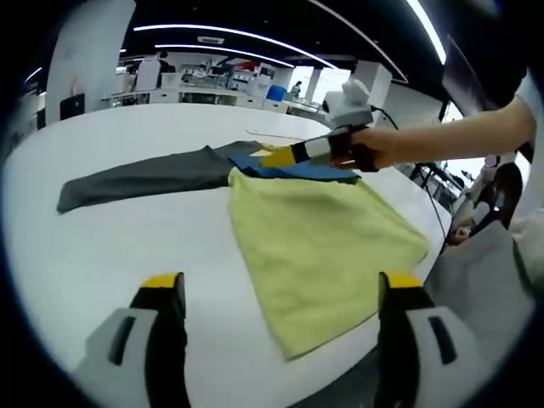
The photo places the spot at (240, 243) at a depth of 7.4 inches.
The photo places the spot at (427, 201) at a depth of 21.5 inches.
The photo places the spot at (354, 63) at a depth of 156.1 inches.
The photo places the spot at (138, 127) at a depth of 15.7 inches.
